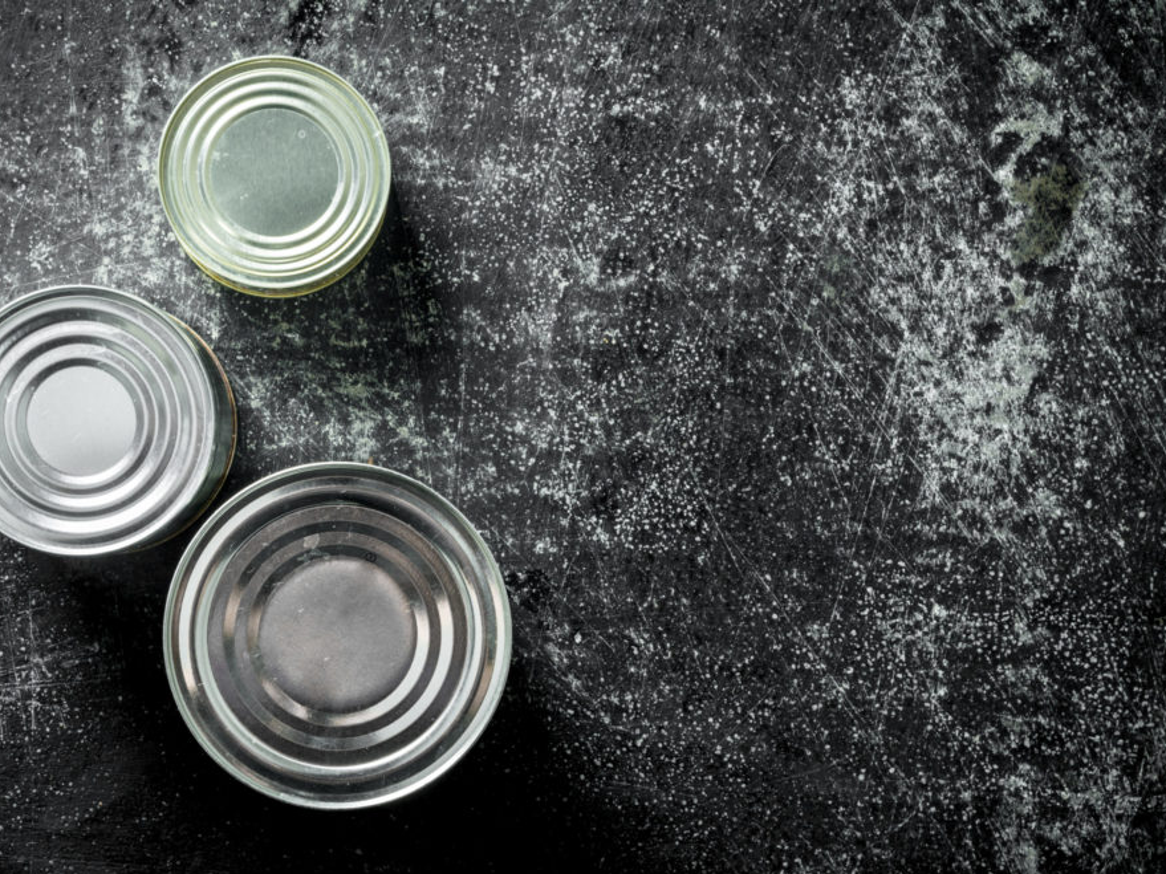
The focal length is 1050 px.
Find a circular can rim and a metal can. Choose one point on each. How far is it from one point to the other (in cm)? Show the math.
Circular can rim: at (495, 639), depth ≈ 29.8 cm
Metal can: at (338, 634), depth ≈ 29.7 cm
Offset across the image ≈ 4.5 cm
Depth offset = 29.8 − 29.7 = 0.1 cm
Straight-line distance = √(offset across the image² + depth offset²) = √(4.5² + 0.1²) = 4.5 cm
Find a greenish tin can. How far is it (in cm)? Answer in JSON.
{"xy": [273, 174], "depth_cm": 30.7}
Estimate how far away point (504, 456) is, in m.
0.327
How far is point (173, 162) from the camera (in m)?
0.307
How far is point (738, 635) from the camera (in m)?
0.328
